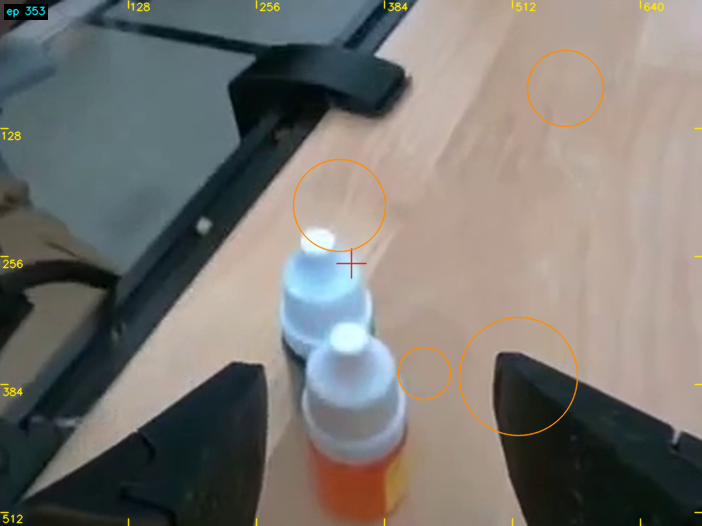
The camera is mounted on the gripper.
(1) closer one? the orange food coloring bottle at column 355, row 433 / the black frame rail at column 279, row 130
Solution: the orange food coloring bottle
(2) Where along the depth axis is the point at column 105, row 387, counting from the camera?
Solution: 14.8 centimetres
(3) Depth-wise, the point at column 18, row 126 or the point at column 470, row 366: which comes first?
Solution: the point at column 470, row 366
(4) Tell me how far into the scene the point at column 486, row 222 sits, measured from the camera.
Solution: 17.9 centimetres
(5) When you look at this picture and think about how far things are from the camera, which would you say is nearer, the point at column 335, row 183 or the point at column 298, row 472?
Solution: the point at column 298, row 472
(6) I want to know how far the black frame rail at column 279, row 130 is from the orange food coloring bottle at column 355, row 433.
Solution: 14.1 centimetres
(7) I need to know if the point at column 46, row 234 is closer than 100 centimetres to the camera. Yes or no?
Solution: yes
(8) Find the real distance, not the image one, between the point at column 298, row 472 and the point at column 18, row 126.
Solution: 188.4 centimetres
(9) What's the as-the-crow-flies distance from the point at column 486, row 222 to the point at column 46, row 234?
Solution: 49.8 centimetres
